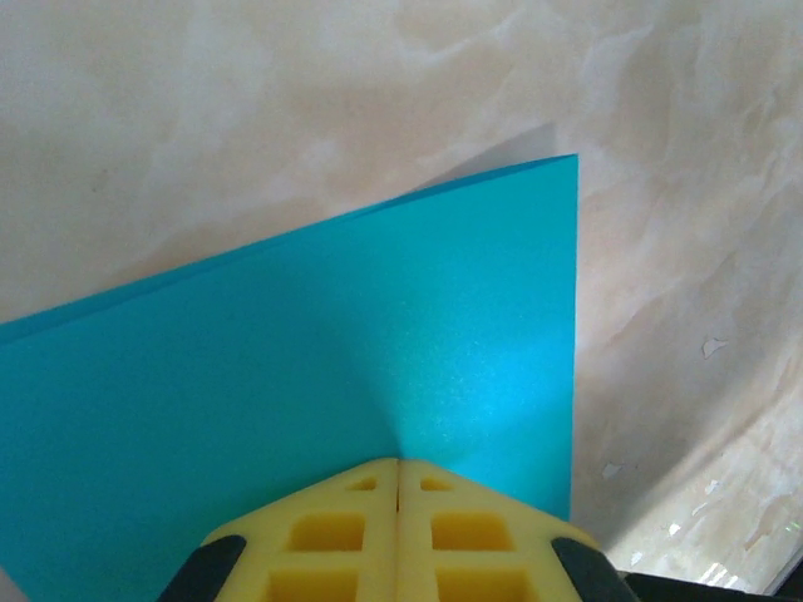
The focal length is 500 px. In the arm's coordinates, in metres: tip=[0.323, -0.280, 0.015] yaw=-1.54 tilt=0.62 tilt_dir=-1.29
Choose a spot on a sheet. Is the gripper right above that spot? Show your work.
Sheet: pixel (314, 351)
Spot straight below the gripper: (393, 481)
Offset right in the image ≈ -0.017 m
Offset up in the image ≈ 0.033 m
Image right, in the arm's axes = (cos(yaw), sin(yaw)) = (cos(-1.54), sin(-1.54)) = (0.031, -1.000)
Image up, in the arm's axes = (-sin(yaw), cos(yaw)) = (1.000, 0.031)
Move = offset right × image right + offset up × image up = -0.017 × (0.031, -1.000) + 0.033 × (1.000, 0.031) = (0.032, 0.018) m
Target = tip + move = (0.323, -0.280) + (0.032, 0.018) = (0.355, -0.262) m
Length of the move = √(0.032² + 0.018²) = 0.037 m
Lined up (within 0.02 m)? 0.037 ≥ 0.02, so no
